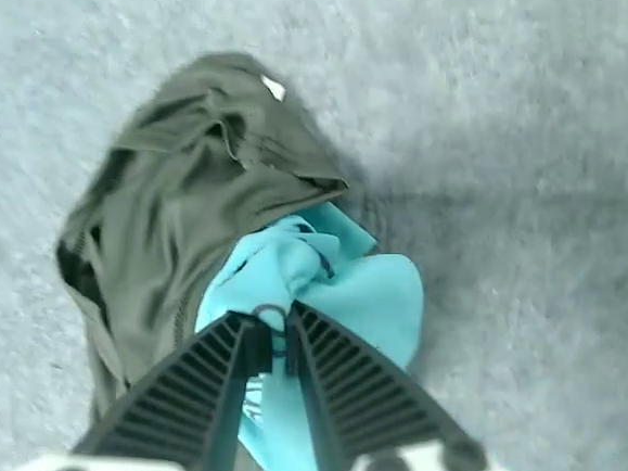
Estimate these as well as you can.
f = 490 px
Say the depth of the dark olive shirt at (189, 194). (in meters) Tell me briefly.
0.288 m, roughly.

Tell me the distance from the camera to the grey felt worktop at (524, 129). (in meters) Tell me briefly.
Depth: 0.284 m.

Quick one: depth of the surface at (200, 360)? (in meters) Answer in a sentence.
Its depth is about 0.103 m.

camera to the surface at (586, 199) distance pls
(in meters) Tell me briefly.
About 0.273 m.

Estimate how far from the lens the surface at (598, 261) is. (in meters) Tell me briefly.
Depth: 0.269 m.

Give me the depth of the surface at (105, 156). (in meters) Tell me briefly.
About 0.318 m.

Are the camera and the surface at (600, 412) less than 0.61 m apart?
Yes.

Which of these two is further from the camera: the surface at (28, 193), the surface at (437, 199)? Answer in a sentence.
That would be the surface at (28, 193).

